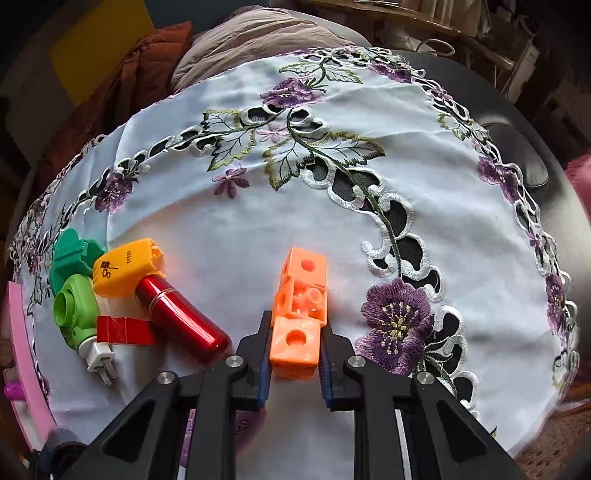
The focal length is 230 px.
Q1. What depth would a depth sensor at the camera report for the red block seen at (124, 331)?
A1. The red block seen at (124, 331) sits about 0.10 meters away.

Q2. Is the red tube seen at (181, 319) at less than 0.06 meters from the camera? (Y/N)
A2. N

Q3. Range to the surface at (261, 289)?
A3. It's 0.13 meters away.

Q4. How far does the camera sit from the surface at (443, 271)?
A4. Approximately 0.12 meters.

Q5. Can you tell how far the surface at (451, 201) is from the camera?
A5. It's 0.14 meters away.

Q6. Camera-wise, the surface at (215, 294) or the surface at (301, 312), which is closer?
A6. The nearer one is the surface at (301, 312).

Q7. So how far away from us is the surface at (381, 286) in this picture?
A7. The camera is 0.13 meters from the surface at (381, 286).

